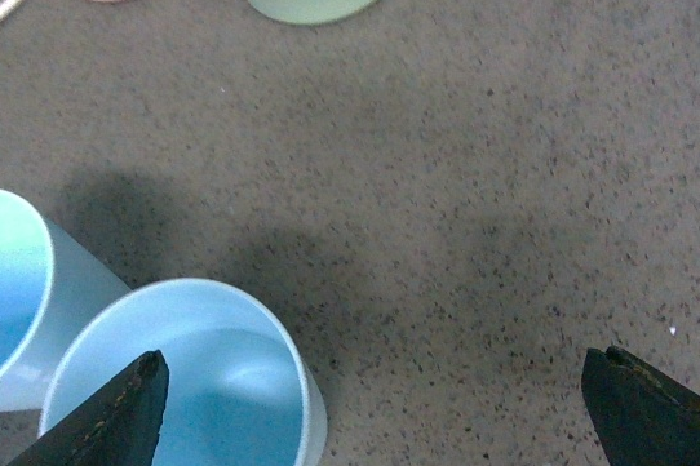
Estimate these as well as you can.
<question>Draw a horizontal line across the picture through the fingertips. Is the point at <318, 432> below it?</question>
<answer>Yes.</answer>
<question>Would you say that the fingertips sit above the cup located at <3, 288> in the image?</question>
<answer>No.</answer>
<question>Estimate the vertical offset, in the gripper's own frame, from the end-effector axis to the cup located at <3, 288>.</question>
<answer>It's 55 millimeters down in the gripper's frame.</answer>
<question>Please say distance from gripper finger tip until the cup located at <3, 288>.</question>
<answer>It measures 185 millimeters.</answer>
